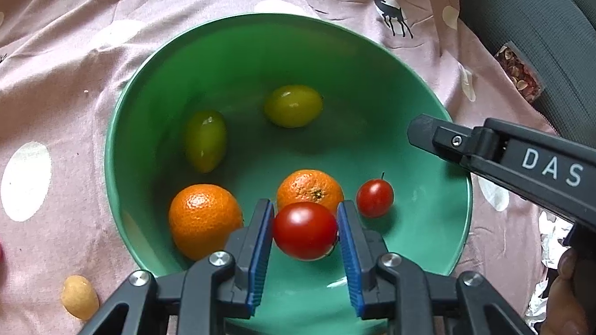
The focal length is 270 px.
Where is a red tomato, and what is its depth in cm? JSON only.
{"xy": [303, 226], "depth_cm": 10.7}
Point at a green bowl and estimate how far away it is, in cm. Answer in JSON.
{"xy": [225, 65], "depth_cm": 19.0}
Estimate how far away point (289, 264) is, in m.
0.165
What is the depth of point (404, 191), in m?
0.196
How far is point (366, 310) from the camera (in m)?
0.065
